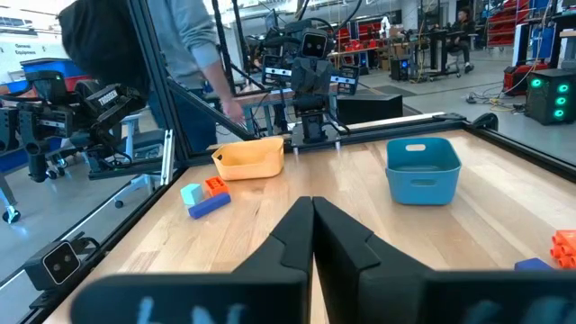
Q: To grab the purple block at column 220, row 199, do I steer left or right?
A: Left!
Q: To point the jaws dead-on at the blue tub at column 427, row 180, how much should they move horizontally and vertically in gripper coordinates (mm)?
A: Shift 187 millimetres right and 116 millimetres down.
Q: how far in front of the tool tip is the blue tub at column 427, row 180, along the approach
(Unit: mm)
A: About 279 millimetres along the axis.
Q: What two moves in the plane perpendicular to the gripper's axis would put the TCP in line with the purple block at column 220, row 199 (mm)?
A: It's 133 millimetres left and 200 millimetres down.
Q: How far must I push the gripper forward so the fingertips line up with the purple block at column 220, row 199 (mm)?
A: The purple block at column 220, row 199 is 379 millimetres ahead.
